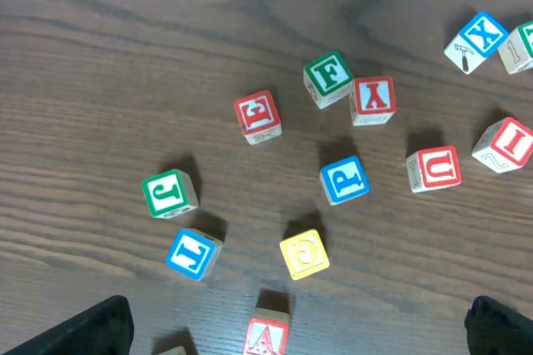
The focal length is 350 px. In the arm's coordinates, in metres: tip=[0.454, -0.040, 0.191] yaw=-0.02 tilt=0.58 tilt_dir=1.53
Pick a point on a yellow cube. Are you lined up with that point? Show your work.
Yellow cube: pixel (301, 247)
Going straight down, the gripper lands at: (291, 265)
Offset right in the image ≈ 0.008 m
Offset up in the image ≈ 0.014 m
Image right, in the arm's axes = (cos(yaw), sin(yaw)) = (cos(-0.02), sin(-0.02)) = (1.000, -0.020)
Image up, in the arm's axes = (-sin(yaw), cos(yaw)) = (0.020, 1.000)
Move = offset right * image right + offset up * image up = 0.008 * (1.000, -0.020) + 0.014 * (0.020, 1.000) = (0.008, 0.014) m
New position = tip + move = (0.454, -0.040) + (0.008, 0.014) = (0.462, -0.026) m
Length of the move = sqrt(0.008^2 + 0.014^2) = 0.016 m
Lined up (within 0.02 m)? 0.016 < 0.02, so yes
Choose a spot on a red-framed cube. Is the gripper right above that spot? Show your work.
Red-framed cube: pixel (254, 106)
Going straight down, the gripper lands at: (291, 265)
Offset right in the image ≈ -0.029 m
Offset up in the image ≈ 0.121 m
Image right, in the arm's axes = (cos(yaw), sin(yaw)) = (cos(-0.02), sin(-0.02)) = (1.000, -0.020)
Image up, in the arm's axes = (-sin(yaw), cos(yaw)) = (0.020, 1.000)
Move = offset right * image right + offset up * image up = -0.029 * (1.000, -0.020) + 0.121 * (0.020, 1.000) = (-0.027, 0.122) m
New position = tip + move = (0.454, -0.040) + (-0.027, 0.122) = (0.427, 0.082) m
Length of the move = sqrt((-0.027)^2 + 0.122^2) = 0.125 m
Lined up (within 0.02 m)? 0.125 >= 0.02, so no
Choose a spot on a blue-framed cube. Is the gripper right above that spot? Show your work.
Blue-framed cube: pixel (342, 175)
Going straight down, the gripper lands at: (291, 265)
Offset right in the image ≈ 0.039 m
Offset up in the image ≈ 0.068 m
Image right, in the arm's axes = (cos(yaw), sin(yaw)) = (cos(-0.02), sin(-0.02)) = (1.000, -0.020)
Image up, in the arm's axes = (-sin(yaw), cos(yaw)) = (0.020, 1.000)
Move = offset right * image right + offset up * image up = 0.039 * (1.000, -0.020) + 0.068 * (0.020, 1.000) = (0.040, 0.067) m
New position = tip + move = (0.454, -0.040) + (0.040, 0.067) = (0.494, 0.027) m
Length of the move = sqrt(0.040^2 + 0.067^2) = 0.078 m
Lined up (within 0.02 m)? 0.078 >= 0.02, so no
